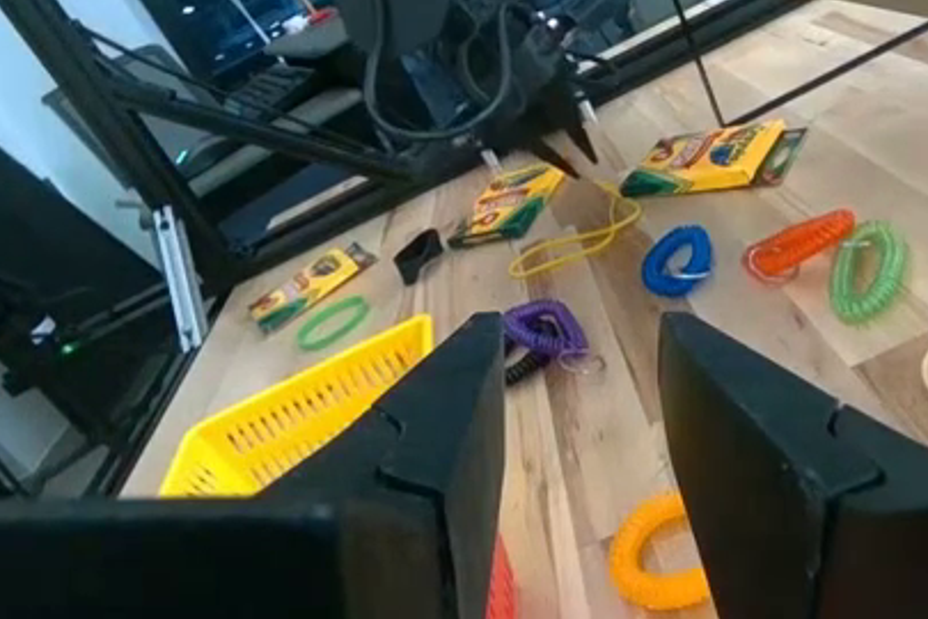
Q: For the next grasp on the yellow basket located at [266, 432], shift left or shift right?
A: With the gripper as reference, the yellow basket located at [266, 432] sits to the left.
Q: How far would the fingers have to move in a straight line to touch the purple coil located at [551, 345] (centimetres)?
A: From the fingertips, the distance to the purple coil located at [551, 345] comes to 29cm.
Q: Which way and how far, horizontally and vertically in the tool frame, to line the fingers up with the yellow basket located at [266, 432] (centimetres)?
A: To line the gripper up with the yellow basket located at [266, 432] in its own frame, it should move 16cm to the left and 20cm down.
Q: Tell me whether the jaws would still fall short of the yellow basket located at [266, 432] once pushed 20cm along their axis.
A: yes
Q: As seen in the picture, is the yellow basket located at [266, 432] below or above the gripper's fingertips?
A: The yellow basket located at [266, 432] appears below the gripper's fingertips in the picture.
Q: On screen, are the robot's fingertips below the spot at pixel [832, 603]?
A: No.
